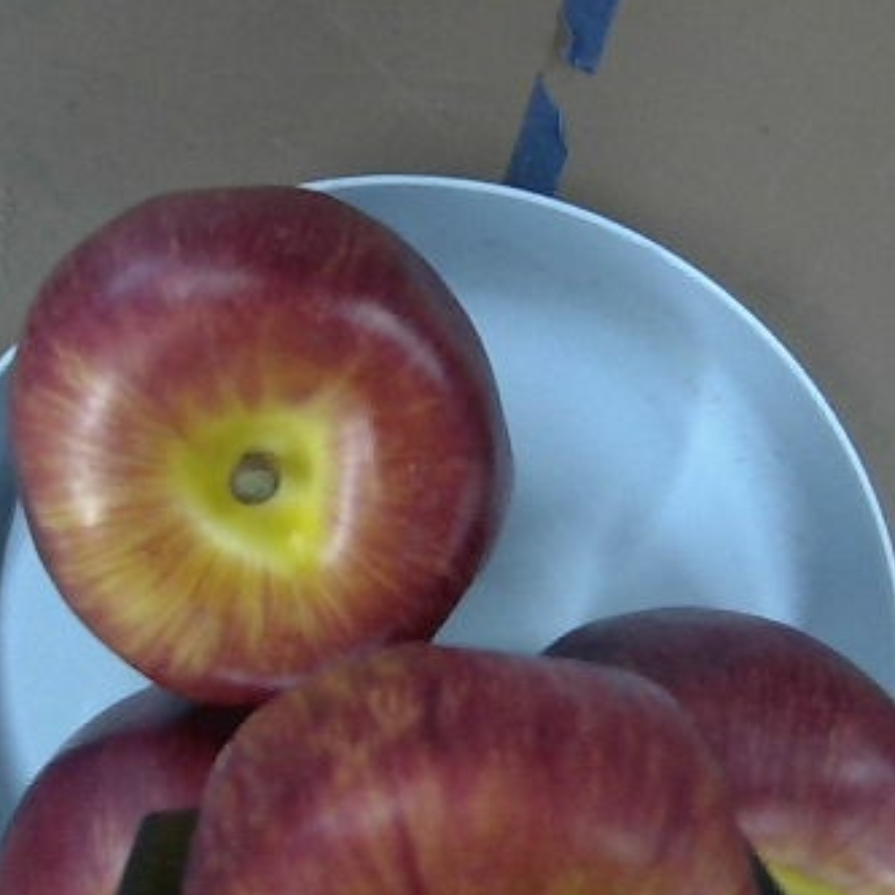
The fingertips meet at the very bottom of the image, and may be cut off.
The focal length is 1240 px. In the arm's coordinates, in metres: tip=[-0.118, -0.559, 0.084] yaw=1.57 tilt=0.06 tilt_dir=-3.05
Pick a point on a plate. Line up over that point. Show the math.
Plate: pixel (689, 469)
Where the gripper would land: (410, 705)
Error right in the picture: about 0.053 m
Error up in the picture: about 0.046 m
Picture right, in the arm's axes = (cos(yaw), sin(yaw)) = (cos(1.57), sin(1.57)) = (0.001, 1.000)
Picture up, in the arm's axes = (-sin(yaw), cos(yaw)) = (-1.000, 0.001)
Move = error right * picture right + error up * picture up = 0.053 * (0.001, 1.000) + 0.046 * (-1.000, 0.001) = (-0.046, 0.053) m
Target = tip + move = (-0.118, -0.559) + (-0.046, 0.053) = (-0.164, -0.506) m
Distance to move = sqrt((-0.046)^2 + 0.053^2) = 0.070 m
Lined up before moving (within 0.02 m)? 0.070 >= 0.02, so no
